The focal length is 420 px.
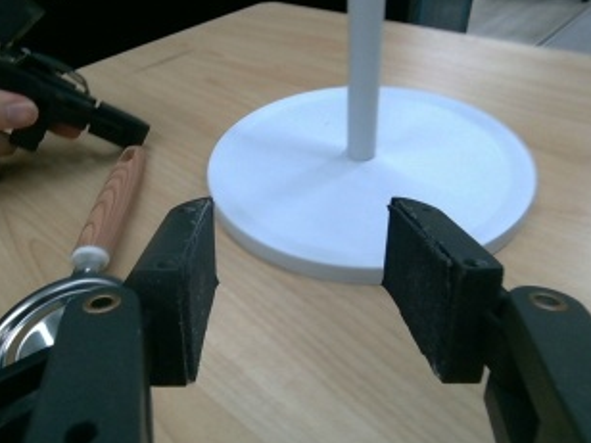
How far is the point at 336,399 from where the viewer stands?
169mm

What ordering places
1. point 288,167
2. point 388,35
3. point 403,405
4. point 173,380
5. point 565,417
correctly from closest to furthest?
point 565,417 → point 173,380 → point 403,405 → point 288,167 → point 388,35

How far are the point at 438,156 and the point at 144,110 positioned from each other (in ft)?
0.867

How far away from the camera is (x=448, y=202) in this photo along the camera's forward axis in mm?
242

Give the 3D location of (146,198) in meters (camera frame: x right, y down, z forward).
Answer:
(-0.100, -0.016, 0.277)

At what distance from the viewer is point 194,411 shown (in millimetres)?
168

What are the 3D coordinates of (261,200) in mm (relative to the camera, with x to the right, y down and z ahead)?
(-21, -13, 253)

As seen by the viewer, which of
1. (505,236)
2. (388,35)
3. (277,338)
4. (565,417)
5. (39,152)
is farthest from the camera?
(388,35)

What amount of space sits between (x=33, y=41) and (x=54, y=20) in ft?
0.250

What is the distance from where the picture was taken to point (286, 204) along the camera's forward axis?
0.816 ft

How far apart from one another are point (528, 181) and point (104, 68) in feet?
1.491

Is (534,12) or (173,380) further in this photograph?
(534,12)

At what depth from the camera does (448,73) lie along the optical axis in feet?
1.303

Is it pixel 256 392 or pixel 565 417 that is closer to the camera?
pixel 565 417

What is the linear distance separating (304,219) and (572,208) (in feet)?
0.513

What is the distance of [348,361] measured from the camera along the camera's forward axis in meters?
0.181

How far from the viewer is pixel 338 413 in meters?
0.165

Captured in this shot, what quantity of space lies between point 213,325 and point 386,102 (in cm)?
23.1

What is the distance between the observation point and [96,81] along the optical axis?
448 mm

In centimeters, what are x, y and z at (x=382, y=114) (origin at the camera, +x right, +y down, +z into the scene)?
(6.7, -8.3, 32.5)

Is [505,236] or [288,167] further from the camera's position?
[288,167]

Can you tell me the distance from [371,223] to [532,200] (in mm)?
92

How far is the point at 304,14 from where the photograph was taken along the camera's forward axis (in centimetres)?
58.0
